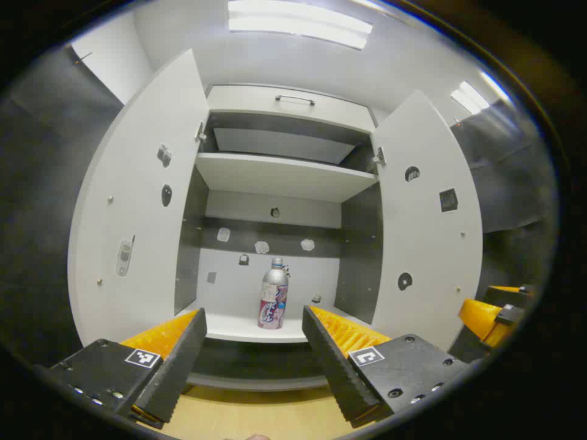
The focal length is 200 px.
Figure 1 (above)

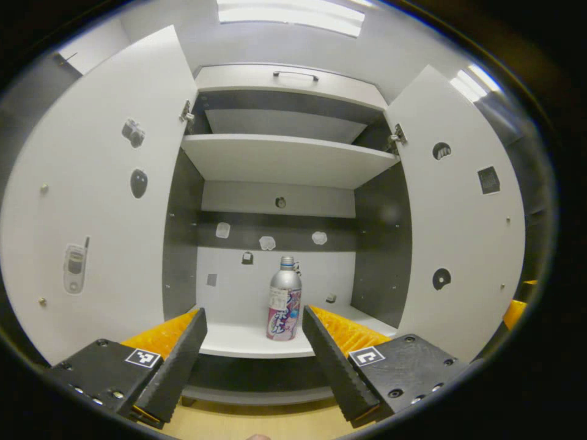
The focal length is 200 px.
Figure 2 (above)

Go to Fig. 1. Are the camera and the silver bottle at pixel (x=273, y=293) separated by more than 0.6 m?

No

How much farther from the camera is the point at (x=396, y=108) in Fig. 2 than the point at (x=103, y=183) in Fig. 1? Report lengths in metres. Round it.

0.23

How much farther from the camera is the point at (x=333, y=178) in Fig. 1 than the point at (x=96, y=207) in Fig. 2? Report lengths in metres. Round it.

0.40

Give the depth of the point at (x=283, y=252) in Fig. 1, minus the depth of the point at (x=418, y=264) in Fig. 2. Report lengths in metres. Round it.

0.33

